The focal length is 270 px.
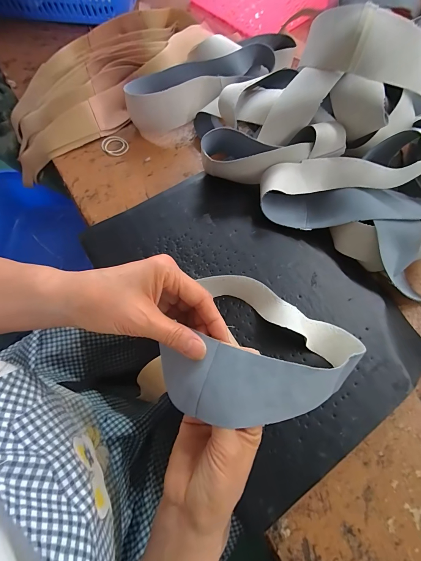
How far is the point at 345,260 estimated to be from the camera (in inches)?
15.57

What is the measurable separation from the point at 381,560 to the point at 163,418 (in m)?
0.291

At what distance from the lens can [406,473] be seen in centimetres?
33.1

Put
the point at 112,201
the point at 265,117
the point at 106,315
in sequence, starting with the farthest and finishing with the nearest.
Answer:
1. the point at 112,201
2. the point at 265,117
3. the point at 106,315

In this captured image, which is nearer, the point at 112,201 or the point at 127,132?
the point at 112,201

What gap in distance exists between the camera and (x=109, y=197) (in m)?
0.438

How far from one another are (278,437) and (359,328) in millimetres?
169

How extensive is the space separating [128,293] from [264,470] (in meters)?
0.244

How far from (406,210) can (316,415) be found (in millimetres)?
281

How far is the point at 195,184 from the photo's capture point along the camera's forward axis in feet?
1.423

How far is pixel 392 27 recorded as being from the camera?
299mm

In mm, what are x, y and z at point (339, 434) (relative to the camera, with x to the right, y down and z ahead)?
(146, 171, 322)

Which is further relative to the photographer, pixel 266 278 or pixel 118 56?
pixel 118 56

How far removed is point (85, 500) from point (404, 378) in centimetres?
35.5

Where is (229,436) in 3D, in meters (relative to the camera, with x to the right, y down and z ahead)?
(0.016, 0.127, 0.237)

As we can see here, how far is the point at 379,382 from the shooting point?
1.124 feet

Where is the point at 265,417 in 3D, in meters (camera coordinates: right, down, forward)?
(0.047, 0.115, 0.243)

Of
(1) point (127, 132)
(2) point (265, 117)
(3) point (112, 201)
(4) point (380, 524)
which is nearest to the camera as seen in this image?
(4) point (380, 524)

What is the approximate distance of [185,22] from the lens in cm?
53.1

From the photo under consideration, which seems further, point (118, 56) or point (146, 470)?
point (118, 56)

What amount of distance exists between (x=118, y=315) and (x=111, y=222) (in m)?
0.240

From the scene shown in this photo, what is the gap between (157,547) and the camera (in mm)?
244

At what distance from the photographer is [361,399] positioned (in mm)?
337
